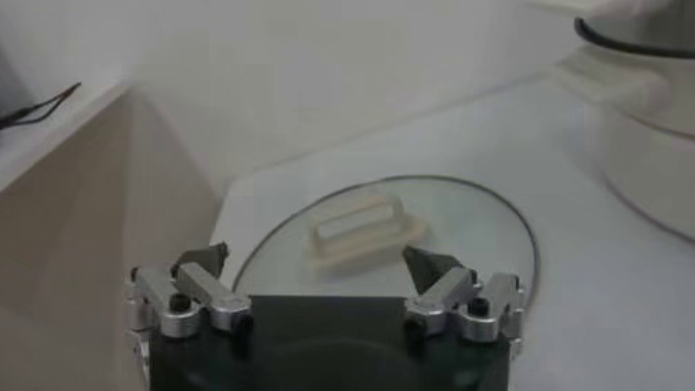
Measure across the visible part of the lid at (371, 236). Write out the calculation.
Real size ≈ 27.0 cm
Opposite edges: (266, 236), (533, 236)
Apparent size = 533 - 266 = 267 px
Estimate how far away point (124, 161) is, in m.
0.707
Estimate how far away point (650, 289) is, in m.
0.297
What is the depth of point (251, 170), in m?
0.704
